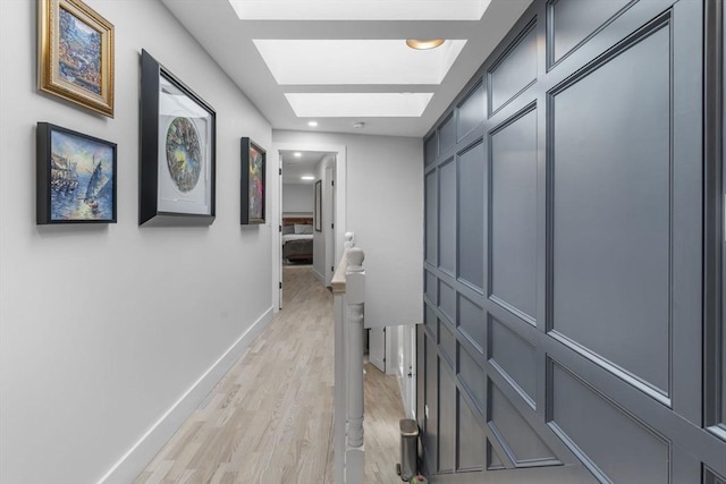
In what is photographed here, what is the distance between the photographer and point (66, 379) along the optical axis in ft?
4.17

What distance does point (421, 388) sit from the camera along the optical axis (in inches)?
182

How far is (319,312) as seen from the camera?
4.53 meters

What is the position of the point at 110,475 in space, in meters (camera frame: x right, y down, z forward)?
(-1.01, 0.93, 1.48)

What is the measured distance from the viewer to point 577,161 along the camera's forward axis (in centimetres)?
150

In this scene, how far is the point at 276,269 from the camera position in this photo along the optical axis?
14.4ft

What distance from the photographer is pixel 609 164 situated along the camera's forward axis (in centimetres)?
132

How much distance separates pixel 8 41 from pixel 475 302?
2.66 meters

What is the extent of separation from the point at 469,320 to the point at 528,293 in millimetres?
1022

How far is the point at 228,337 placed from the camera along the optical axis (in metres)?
2.79

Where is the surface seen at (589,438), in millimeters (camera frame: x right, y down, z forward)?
(866, 751, 1421)

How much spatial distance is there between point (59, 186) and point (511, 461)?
242 centimetres

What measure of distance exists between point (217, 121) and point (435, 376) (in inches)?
125

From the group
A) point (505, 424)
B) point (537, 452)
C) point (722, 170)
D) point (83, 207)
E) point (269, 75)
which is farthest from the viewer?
point (269, 75)

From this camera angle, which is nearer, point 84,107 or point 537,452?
point 84,107

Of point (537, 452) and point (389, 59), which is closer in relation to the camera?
point (537, 452)

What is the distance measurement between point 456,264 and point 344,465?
1.98 metres

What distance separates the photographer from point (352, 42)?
2744 mm

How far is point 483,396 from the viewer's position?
8.11 ft

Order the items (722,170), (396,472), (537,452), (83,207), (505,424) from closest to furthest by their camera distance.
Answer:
(722,170) < (83,207) < (537,452) < (505,424) < (396,472)

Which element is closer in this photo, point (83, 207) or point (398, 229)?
point (83, 207)

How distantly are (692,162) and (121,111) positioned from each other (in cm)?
199

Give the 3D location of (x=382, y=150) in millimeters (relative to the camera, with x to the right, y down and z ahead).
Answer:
(249, -1153, 4656)
